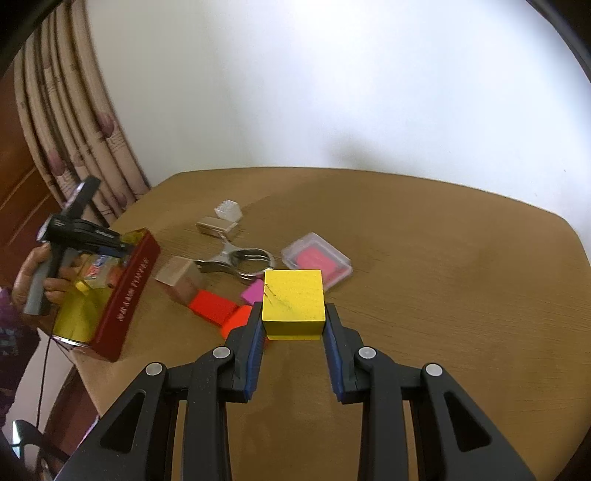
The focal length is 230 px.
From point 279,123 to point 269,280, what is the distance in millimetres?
467

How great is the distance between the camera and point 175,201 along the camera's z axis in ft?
1.819

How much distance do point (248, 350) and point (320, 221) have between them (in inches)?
11.77

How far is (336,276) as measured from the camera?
27.1 centimetres

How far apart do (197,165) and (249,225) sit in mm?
471

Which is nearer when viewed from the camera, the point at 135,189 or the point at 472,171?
the point at 472,171

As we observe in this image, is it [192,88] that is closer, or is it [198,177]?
[192,88]

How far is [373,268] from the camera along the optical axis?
280 millimetres

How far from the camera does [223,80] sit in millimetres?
422

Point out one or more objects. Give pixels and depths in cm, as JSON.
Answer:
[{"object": "yellow cube", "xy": [294, 296], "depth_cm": 11.6}, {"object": "magenta block", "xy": [253, 292], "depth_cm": 25.1}, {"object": "wooden block", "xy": [181, 278], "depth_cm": 25.9}, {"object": "pink insert", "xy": [318, 259], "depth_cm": 29.3}, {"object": "tin", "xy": [133, 285], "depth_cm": 30.2}]

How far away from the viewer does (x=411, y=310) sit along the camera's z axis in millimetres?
228

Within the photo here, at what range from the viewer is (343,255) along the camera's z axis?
28.9 centimetres

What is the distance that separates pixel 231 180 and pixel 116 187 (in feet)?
2.436

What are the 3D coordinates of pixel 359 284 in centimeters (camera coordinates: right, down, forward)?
(8.5, 3.9, 26.8)

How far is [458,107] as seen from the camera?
25.6 cm

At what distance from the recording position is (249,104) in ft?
1.493

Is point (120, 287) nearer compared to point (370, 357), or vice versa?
point (370, 357)

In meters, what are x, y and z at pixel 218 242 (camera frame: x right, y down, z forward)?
(-0.127, -0.017, 0.382)
